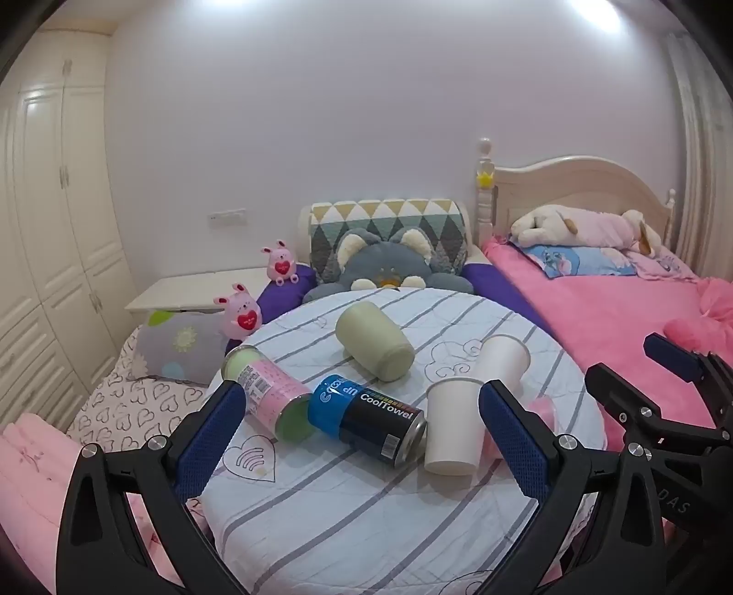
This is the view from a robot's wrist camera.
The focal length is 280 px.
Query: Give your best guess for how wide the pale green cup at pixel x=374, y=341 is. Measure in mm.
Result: 72 millimetres
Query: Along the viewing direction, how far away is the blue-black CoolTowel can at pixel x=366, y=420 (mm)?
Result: 246 millimetres
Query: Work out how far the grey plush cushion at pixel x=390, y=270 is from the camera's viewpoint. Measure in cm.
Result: 101.8 centimetres
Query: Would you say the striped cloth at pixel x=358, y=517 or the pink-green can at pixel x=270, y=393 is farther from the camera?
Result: the pink-green can
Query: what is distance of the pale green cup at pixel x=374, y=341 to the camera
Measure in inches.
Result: 14.1 inches
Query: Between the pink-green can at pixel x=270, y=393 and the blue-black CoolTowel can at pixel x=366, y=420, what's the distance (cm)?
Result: 10.4 centimetres
